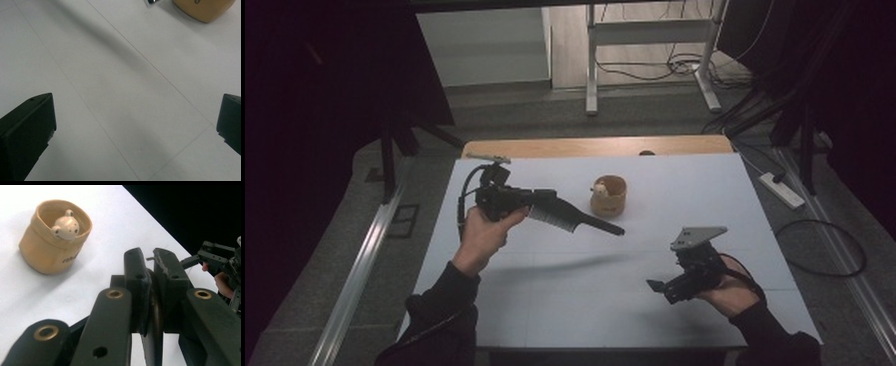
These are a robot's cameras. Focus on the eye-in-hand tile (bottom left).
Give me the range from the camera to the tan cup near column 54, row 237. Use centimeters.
23.5 cm
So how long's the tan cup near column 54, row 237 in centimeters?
10.8 cm
